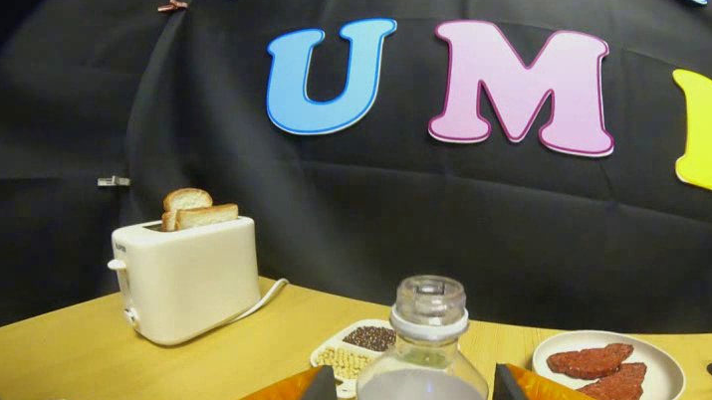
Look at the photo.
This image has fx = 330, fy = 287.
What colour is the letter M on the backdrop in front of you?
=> Pink
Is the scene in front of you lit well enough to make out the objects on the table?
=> Yes, the table is well lit and the objects on it are easy to make out.
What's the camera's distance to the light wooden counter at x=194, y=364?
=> About 31.2 cm
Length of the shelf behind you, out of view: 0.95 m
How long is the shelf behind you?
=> 0.95 m
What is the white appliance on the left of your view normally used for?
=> It is normally used for toasting slices of bread.
